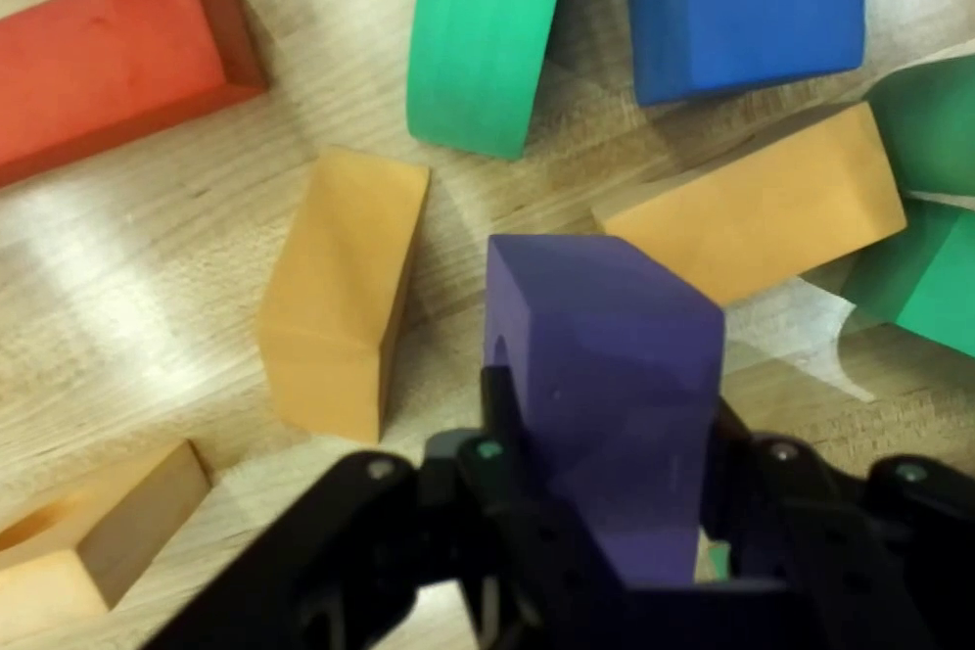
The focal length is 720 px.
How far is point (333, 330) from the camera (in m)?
0.213
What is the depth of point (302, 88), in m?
0.242
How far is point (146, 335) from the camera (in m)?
0.267
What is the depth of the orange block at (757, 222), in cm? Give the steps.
Physical span ≈ 4.0 cm
Endpoints: (728, 154), (783, 281)
Span in pixels = √((783 − 728)² + (281 − 154)²) = 138 px
Depth = focal length × physical span / span in pixels = 720 × 4.0 / 138 = 20.9 cm
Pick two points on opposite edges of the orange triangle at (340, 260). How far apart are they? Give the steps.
Physical span ≈ 10.1 cm
Endpoints: (308, 432), (361, 153)
Span in pixels = √((361 − 308)² + (432 − 153)²) = 284 px
